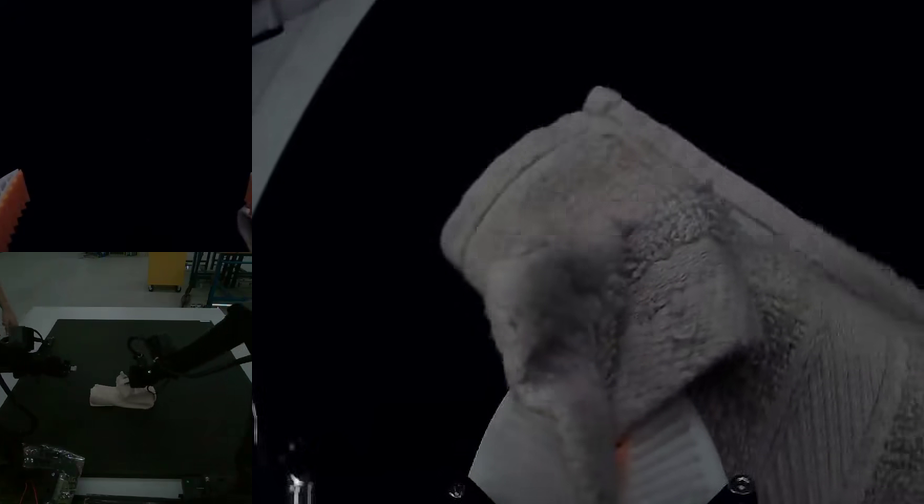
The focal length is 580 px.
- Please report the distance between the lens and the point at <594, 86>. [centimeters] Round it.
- Approx. 26 centimetres.
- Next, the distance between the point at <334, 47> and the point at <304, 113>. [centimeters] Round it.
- Approx. 7 centimetres.
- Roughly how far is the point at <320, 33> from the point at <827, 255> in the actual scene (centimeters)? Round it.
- Approx. 57 centimetres.
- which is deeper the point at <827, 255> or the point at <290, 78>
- The point at <290, 78>.
